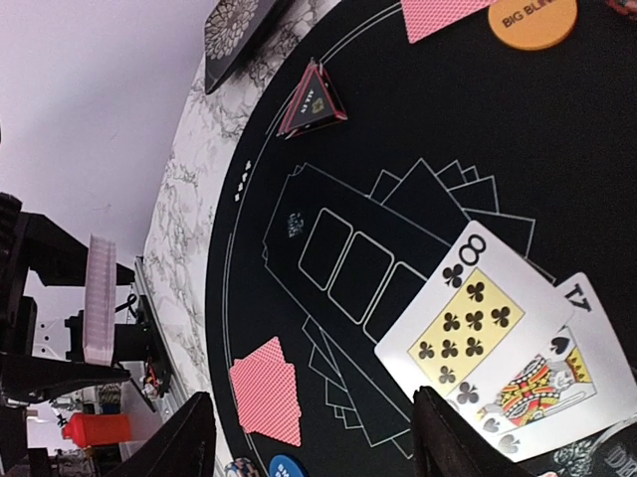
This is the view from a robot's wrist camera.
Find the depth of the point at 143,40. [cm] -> ~45.9 cm.
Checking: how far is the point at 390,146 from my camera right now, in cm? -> ~18.8 cm.
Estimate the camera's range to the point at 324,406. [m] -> ~0.201 m.
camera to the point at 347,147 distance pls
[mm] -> ~214 mm.
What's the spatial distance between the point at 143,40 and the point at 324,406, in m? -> ~0.580 m.
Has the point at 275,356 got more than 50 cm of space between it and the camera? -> No.
